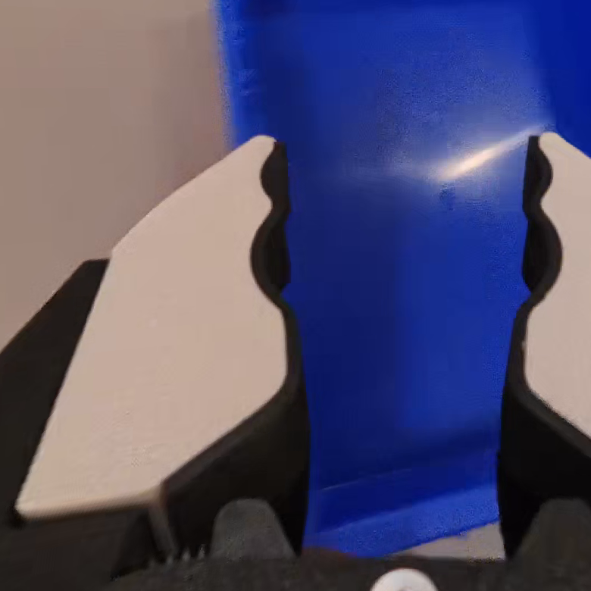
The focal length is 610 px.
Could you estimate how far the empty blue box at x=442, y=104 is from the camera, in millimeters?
324
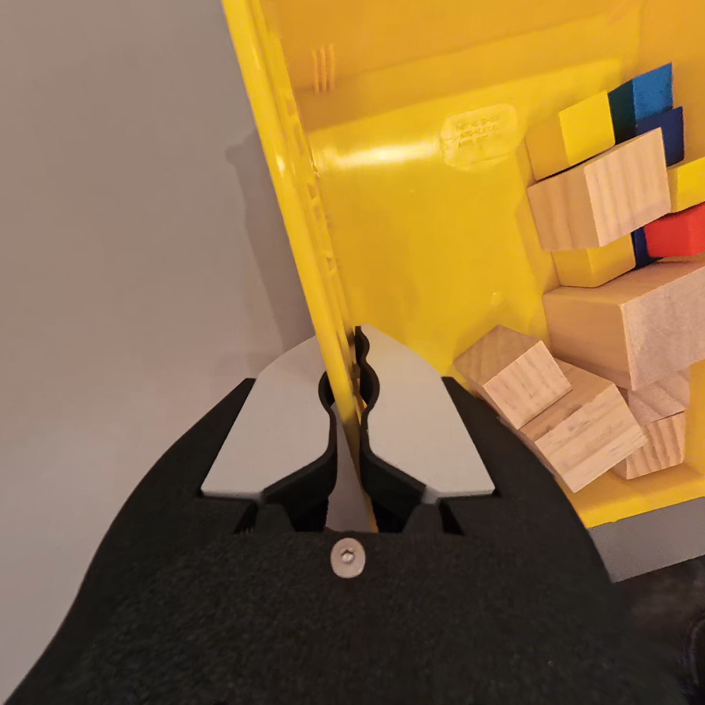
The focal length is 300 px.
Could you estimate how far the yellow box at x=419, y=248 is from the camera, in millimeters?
176
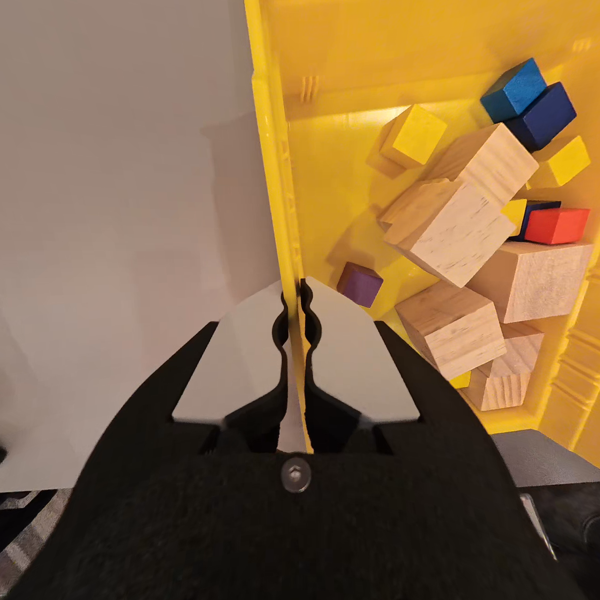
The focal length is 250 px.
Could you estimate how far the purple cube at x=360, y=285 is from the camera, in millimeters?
187
